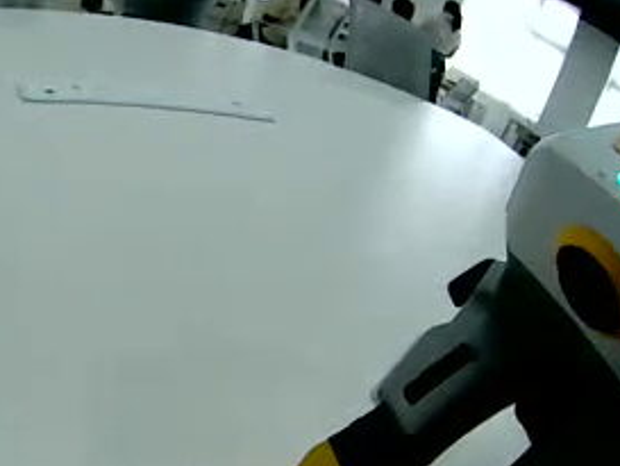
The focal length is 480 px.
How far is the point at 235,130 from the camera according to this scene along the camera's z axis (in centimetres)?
52.3

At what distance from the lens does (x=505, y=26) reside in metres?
5.296

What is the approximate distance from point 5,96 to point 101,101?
0.329ft

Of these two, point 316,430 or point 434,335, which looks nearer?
point 434,335

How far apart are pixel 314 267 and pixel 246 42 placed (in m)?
1.029

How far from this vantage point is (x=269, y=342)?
0.829ft

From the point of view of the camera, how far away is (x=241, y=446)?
0.618ft

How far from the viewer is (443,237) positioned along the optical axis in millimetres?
527

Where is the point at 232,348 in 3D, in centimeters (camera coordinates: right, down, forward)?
(-3.8, 5.8, 23.6)

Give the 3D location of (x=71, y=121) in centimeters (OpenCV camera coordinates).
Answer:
(-20.7, -10.9, 39.2)

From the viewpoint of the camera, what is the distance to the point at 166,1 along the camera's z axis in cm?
258.4

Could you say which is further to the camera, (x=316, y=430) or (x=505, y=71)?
(x=505, y=71)

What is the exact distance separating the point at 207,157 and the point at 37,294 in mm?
246

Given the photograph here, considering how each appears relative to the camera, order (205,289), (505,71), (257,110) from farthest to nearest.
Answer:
1. (505,71)
2. (257,110)
3. (205,289)

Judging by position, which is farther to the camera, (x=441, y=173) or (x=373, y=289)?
(x=441, y=173)

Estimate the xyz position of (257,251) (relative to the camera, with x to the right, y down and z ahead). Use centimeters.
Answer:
(-3.6, 1.2, 32.7)

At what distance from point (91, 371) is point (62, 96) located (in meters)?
0.361

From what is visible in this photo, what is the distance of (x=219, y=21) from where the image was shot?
368.6cm

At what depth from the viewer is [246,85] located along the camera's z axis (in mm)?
738

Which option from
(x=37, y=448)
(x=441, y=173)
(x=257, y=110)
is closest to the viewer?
(x=37, y=448)

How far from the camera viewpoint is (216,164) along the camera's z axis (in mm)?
421

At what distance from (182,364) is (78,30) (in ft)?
2.532

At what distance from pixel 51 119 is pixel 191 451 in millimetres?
338
